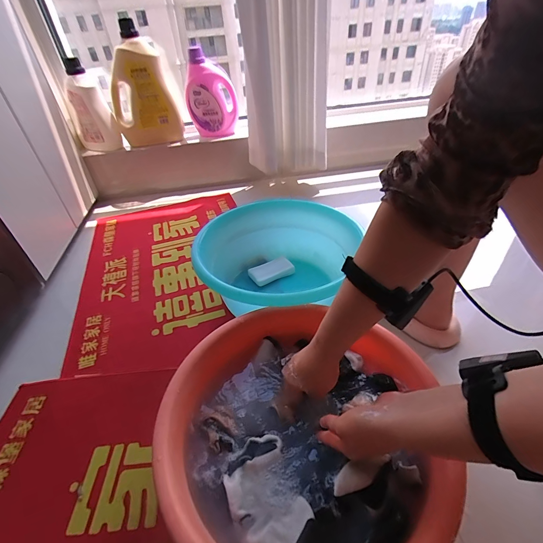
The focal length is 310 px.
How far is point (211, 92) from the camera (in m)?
1.133
